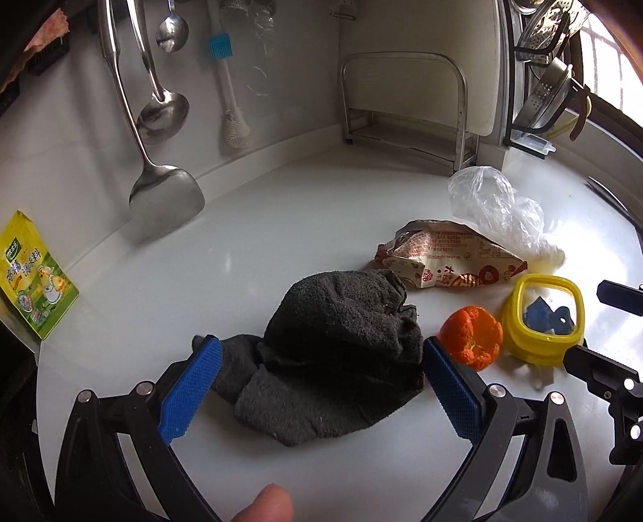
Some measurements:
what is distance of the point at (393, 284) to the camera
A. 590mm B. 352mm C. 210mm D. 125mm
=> D
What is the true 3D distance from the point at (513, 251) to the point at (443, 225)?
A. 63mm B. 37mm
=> A
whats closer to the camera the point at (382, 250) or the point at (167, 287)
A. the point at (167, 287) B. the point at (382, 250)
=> B
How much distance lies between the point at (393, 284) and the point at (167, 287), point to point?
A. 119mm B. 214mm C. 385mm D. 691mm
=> B
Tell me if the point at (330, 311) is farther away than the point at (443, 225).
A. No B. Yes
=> A
